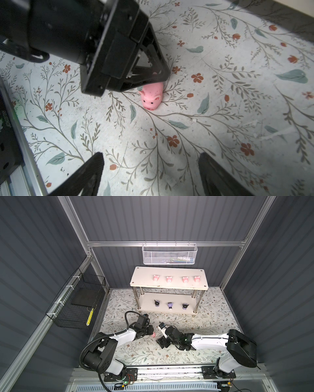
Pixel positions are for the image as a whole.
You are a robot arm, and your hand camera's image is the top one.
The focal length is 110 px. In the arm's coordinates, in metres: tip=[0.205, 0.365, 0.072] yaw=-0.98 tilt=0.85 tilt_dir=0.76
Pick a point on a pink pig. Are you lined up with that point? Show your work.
Pink pig: at (152, 96)
Where the gripper would land, going straight down: (158, 151)
Offset right in the picture ~ -0.004 m
Offset up in the picture ~ 0.066 m
Picture right, in the arm's axes = (cos(yaw), sin(yaw)) = (cos(-0.98), sin(-0.98)) = (0.557, -0.830)
Picture up, in the arm's axes = (-sin(yaw), cos(yaw)) = (0.830, 0.557)
Move = offset right * picture right + offset up * picture up = -0.004 * (0.557, -0.830) + 0.066 * (0.830, 0.557) = (0.053, 0.040) m
Goal = tip + move = (0.205, 0.365) + (0.053, 0.040) = (0.258, 0.405) m
Length of the move = sqrt(0.053**2 + 0.040**2) = 0.066 m
Lined up (within 0.02 m)? 0.066 >= 0.02, so no
